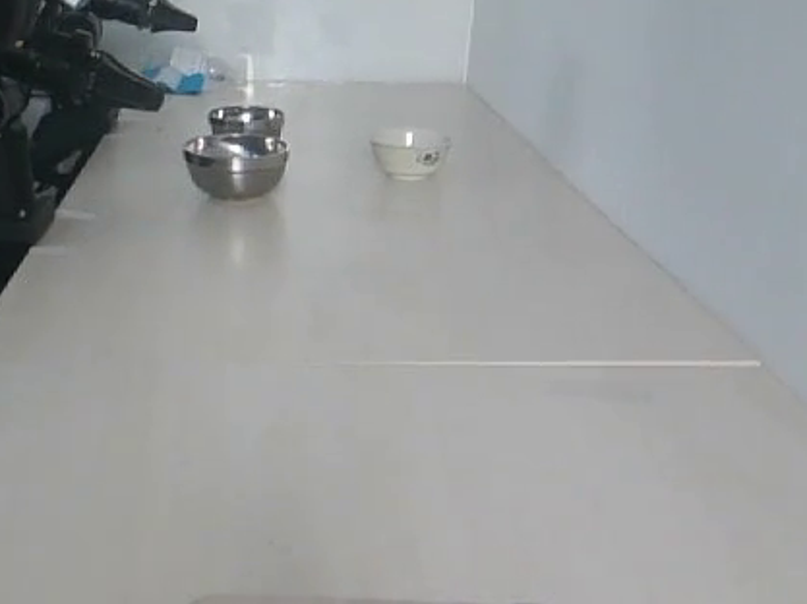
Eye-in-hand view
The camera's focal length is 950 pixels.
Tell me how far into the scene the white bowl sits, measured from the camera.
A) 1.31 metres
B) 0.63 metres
A) 1.31 metres
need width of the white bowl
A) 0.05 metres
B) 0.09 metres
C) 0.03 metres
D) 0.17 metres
B) 0.09 metres
